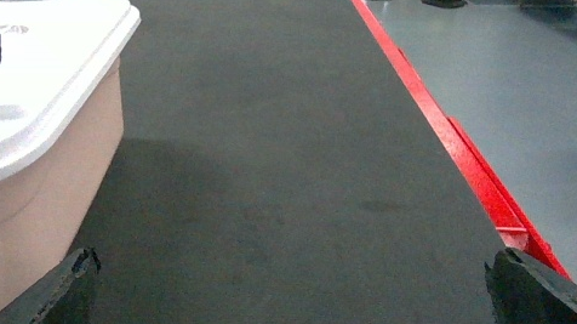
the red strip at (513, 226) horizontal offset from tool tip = Right by 232 mm
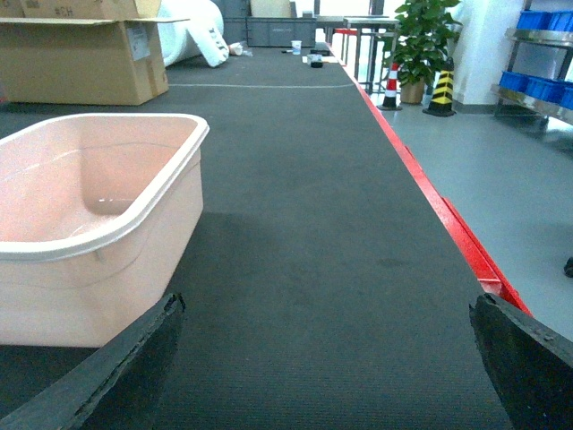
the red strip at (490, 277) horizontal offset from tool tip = Right by 232 mm
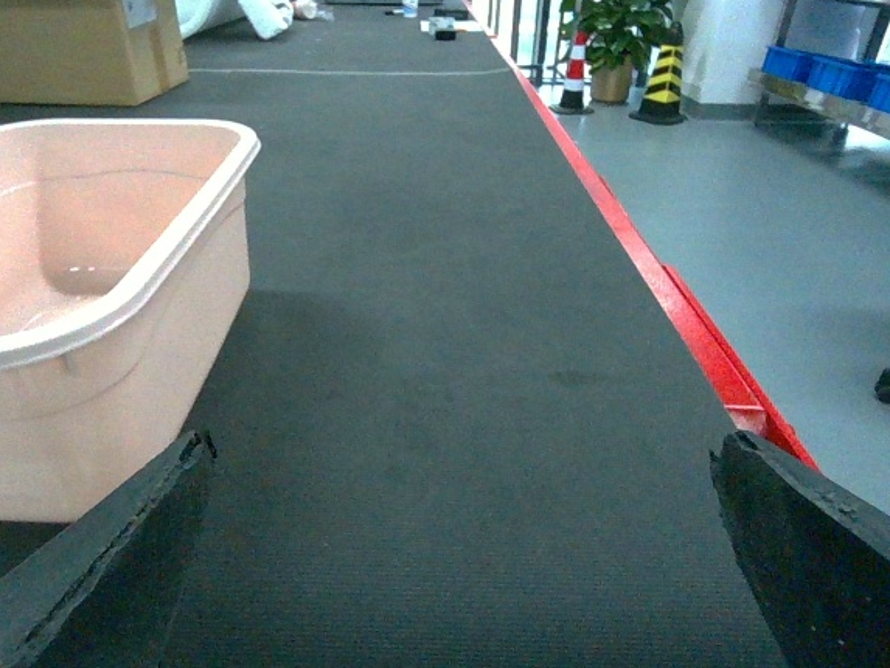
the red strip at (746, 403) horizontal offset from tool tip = Right by 233 mm
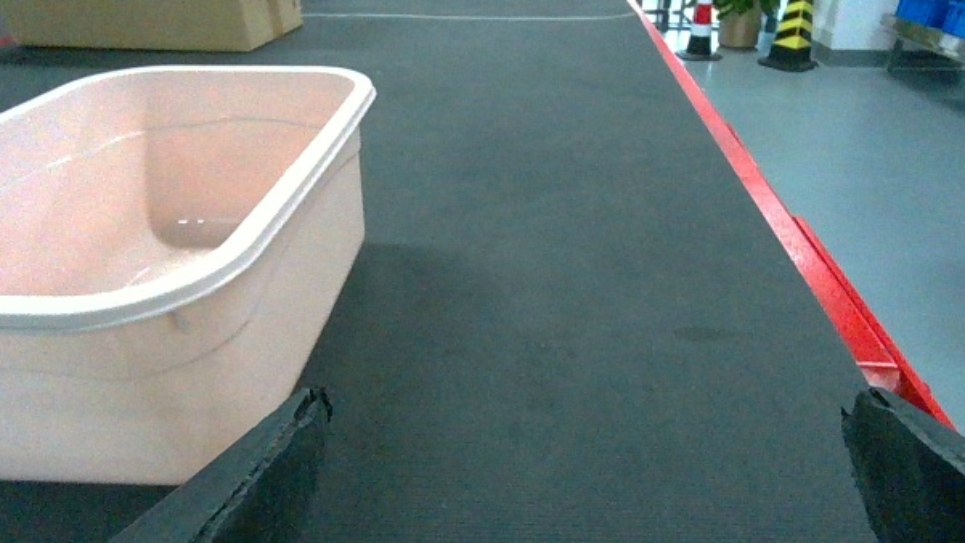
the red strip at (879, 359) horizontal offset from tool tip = Right by 233 mm
